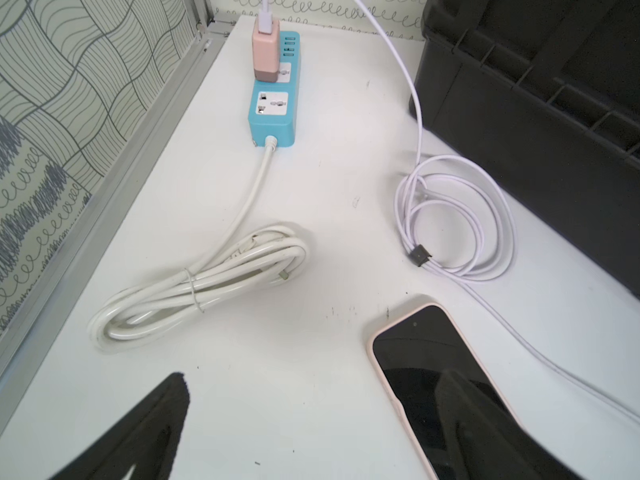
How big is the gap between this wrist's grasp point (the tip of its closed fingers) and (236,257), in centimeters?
14.3

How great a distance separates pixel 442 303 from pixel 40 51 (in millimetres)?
413

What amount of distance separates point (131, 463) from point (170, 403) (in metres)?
0.018

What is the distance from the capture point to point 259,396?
0.211 m

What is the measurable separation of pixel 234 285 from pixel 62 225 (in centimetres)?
21.7

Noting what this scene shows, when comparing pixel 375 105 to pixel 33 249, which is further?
pixel 375 105

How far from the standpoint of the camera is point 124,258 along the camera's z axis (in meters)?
0.258

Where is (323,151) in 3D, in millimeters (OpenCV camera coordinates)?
(3, -96, 309)

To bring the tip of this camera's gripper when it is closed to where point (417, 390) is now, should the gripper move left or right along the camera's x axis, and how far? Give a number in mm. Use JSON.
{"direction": "right", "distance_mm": 77}

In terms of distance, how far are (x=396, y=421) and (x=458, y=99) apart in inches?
10.78

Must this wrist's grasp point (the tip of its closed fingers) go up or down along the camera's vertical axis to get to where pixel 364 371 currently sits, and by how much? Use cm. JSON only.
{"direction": "down", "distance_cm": 5.1}

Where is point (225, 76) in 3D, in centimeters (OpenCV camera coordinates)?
(-13.1, -21.2, 36.5)

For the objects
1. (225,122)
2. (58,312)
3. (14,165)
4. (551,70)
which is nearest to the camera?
(551,70)

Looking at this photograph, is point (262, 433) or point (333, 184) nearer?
point (262, 433)

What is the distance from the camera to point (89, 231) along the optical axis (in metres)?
0.293

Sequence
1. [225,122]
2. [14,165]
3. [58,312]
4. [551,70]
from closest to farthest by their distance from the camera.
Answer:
1. [551,70]
2. [14,165]
3. [58,312]
4. [225,122]

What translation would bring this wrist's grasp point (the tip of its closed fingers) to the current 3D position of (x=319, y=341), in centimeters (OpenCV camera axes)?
(0.1, 3.1, 13.1)

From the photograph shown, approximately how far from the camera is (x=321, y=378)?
0.217 meters

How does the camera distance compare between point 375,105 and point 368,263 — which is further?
point 375,105

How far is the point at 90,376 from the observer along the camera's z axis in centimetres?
21.4

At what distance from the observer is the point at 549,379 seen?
22.0 centimetres

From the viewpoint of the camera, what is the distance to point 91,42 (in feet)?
0.890

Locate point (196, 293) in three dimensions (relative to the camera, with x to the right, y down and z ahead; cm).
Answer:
(-9.6, 3.8, 20.7)

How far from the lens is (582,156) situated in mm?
208

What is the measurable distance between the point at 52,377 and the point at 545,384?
39.5 cm

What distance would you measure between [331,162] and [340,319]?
0.161m

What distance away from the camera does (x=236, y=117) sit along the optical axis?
13.01 inches
